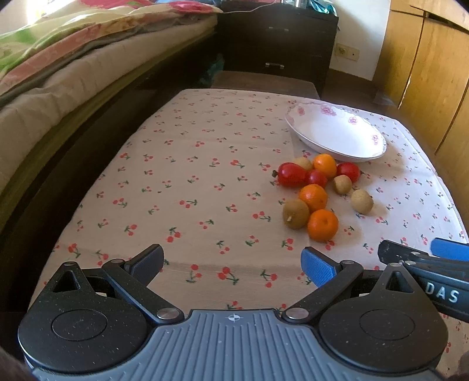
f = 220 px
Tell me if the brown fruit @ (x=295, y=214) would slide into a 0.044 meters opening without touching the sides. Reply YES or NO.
YES.
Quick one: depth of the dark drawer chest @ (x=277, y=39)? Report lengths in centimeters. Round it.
82 centimeters.
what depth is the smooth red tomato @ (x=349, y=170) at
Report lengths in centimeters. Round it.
27 centimeters.
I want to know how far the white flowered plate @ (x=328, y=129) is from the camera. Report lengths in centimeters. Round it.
36 centimeters.
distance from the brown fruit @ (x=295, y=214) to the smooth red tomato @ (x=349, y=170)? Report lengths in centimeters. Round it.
12 centimeters.
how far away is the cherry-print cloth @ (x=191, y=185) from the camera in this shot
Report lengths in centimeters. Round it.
26 centimeters.
